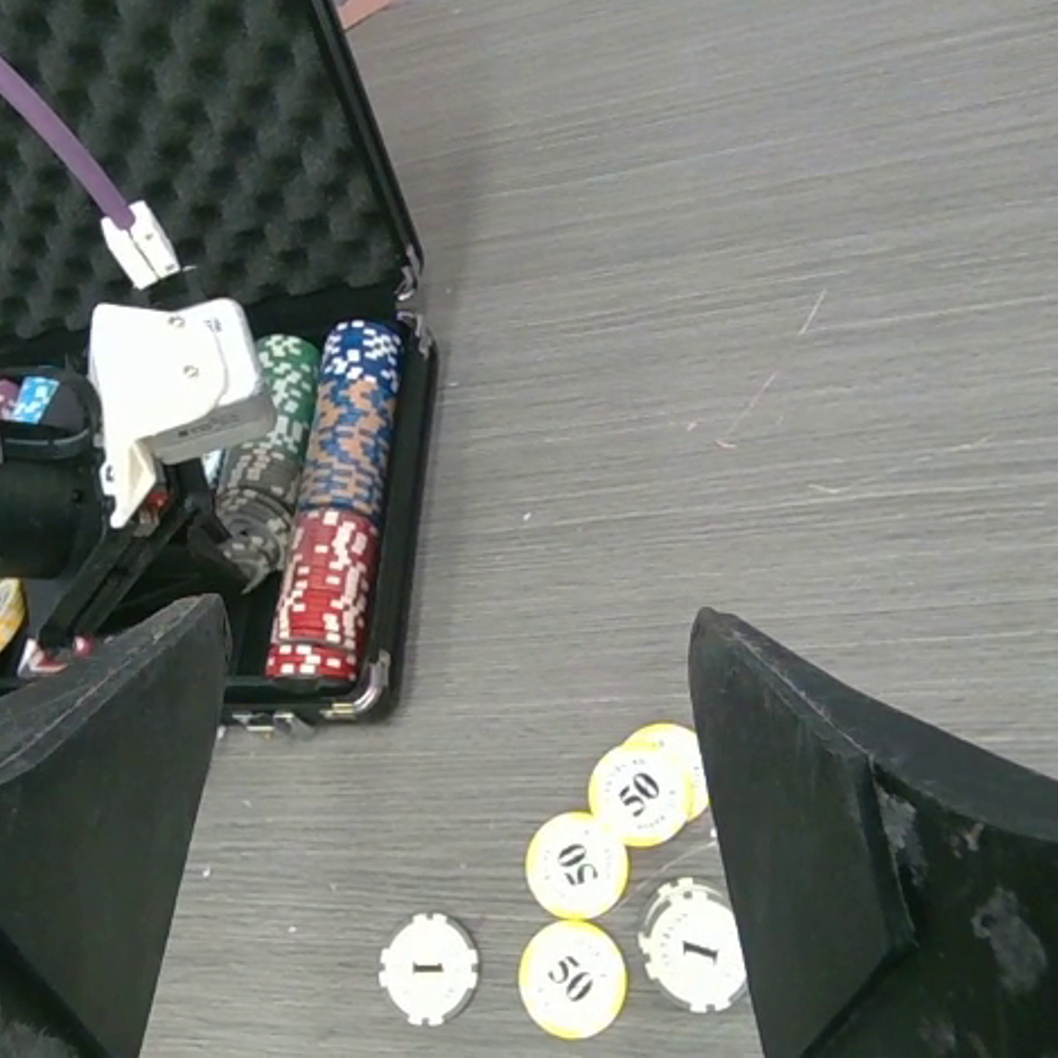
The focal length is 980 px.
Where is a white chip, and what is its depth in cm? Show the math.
Location: (427, 962)
Opposite edges: (395, 935), (466, 1005)
Size in the image = √((466 − 395)² + (1005 − 935)²) = 100 px
Actual size ≈ 3.7 cm
Depth = focal length × actual size ÷ size in the image = 980 × 3.7 ÷ 100 = 36.3 cm
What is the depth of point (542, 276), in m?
0.519
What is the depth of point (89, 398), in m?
0.344
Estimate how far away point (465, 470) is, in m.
0.477
